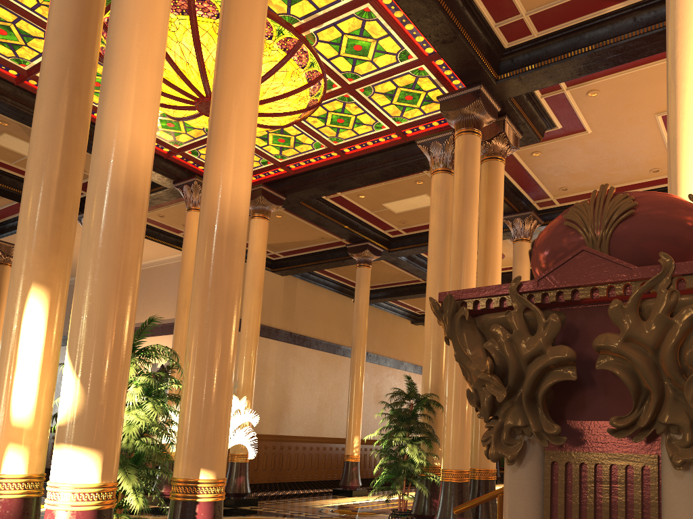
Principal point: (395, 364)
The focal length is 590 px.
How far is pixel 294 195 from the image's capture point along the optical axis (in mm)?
11382

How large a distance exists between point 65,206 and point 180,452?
1.88 meters

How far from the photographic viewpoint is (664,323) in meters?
0.72

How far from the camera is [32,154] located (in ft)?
13.1

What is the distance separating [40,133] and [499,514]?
14.7 feet

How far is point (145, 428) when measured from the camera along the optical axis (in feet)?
14.4

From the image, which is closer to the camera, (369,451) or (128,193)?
(128,193)

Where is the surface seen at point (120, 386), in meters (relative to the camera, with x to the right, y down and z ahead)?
(-1.60, 0.13, 3.46)

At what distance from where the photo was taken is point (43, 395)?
12.7ft

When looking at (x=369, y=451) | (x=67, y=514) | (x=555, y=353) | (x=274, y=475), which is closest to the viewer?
(x=555, y=353)

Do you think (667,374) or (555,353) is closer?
(667,374)

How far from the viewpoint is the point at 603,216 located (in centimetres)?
87

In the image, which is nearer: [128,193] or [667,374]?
[667,374]

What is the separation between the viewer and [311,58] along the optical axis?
7547 mm

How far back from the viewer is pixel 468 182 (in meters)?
7.72

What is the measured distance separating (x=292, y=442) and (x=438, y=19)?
41.8 ft

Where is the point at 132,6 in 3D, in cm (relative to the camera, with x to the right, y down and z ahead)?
(-164, -222, 365)

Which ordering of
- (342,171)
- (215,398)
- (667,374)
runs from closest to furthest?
1. (667,374)
2. (215,398)
3. (342,171)

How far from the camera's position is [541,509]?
86cm

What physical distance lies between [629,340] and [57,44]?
15.8 ft

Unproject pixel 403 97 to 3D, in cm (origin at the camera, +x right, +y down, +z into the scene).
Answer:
(10, -386, 852)

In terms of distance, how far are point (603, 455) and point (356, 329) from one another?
13.0 meters

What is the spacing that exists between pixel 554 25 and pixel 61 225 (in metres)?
5.95
